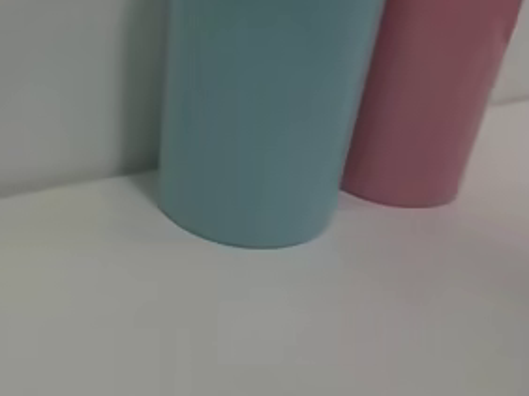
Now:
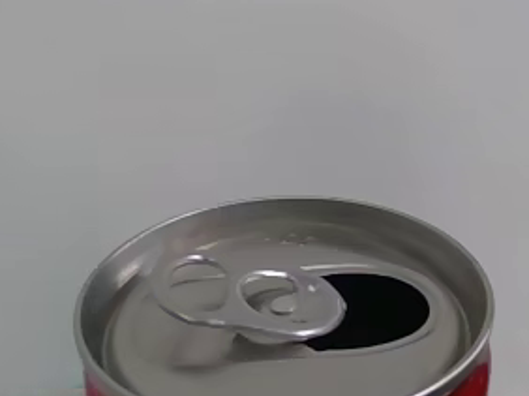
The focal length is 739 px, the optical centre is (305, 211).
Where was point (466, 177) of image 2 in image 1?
out of view
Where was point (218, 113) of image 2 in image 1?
out of view
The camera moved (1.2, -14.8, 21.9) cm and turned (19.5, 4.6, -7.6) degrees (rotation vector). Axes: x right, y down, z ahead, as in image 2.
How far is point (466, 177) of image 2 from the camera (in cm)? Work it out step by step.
Same point in image 1: out of view, so can't triangulate
Depth by eye ≈ 52.8 cm
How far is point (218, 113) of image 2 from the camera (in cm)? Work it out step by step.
Same point in image 1: out of view, so can't triangulate
Depth by eye ≈ 38.5 cm
